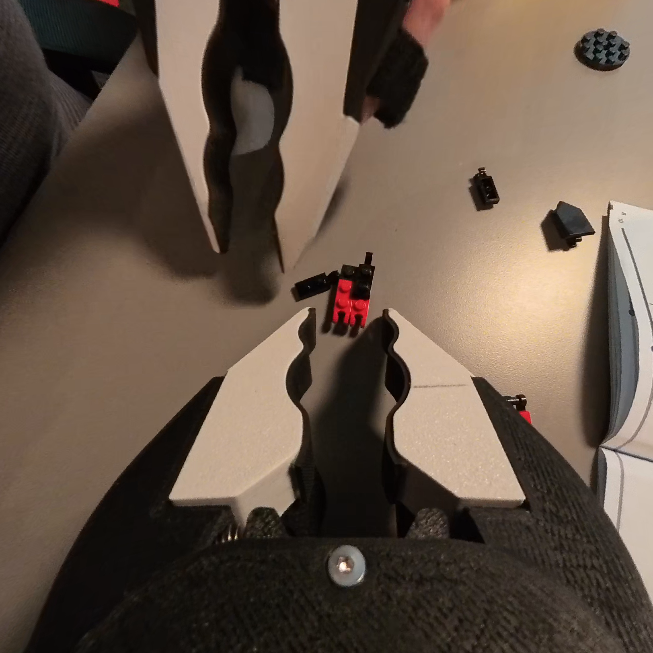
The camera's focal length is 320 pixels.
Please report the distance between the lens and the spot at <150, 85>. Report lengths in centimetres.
approx. 21.4cm
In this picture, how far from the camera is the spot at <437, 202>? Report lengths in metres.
approx. 0.176m
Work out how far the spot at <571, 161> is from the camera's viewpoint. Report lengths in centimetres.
approx. 18.1cm
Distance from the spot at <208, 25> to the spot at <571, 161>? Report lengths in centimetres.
approx. 19.2cm
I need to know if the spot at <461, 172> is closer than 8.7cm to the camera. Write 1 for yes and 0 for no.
0
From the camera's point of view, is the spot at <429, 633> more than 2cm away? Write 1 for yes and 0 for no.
1
